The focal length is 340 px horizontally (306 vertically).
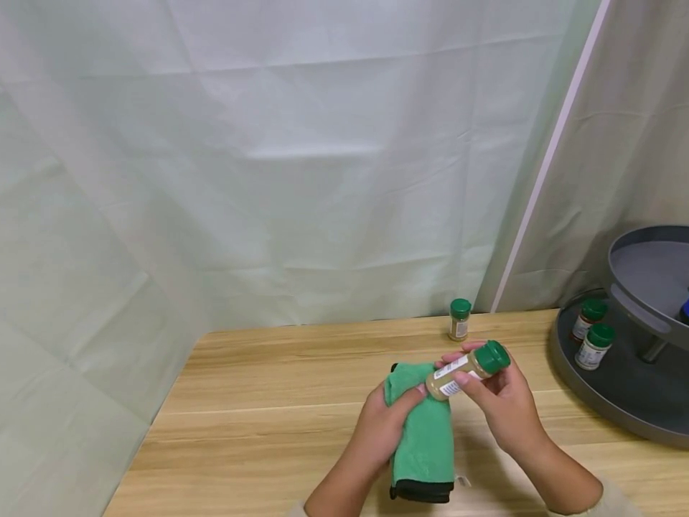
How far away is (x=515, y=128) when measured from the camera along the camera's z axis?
0.45 meters

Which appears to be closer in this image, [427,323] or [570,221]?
[570,221]

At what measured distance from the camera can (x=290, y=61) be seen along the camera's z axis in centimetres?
38.8

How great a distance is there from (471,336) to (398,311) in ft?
0.52

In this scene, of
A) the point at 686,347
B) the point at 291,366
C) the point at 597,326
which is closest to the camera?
the point at 686,347

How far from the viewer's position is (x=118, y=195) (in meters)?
0.55

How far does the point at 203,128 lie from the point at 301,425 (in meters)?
0.49

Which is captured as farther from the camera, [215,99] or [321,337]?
[321,337]

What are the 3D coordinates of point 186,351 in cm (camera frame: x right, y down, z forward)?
(-30.1, 20.0, 71.4)

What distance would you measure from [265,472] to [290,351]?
0.747 feet

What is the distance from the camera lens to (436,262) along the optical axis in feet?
1.98

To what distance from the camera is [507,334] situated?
621mm

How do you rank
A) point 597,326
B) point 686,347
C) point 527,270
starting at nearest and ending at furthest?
point 686,347, point 597,326, point 527,270

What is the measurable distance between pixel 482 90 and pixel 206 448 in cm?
69.3

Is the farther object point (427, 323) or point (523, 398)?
point (427, 323)

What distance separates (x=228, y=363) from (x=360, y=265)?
0.34 m

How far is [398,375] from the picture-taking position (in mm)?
405

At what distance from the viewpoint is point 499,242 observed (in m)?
0.57

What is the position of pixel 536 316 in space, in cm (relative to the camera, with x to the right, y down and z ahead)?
(39.7, 13.3, 64.7)

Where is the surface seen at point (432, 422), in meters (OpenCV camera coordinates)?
(0.102, 0.211, 0.379)

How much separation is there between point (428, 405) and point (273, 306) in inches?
15.66

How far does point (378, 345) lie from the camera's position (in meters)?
0.66

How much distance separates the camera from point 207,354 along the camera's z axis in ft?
2.33
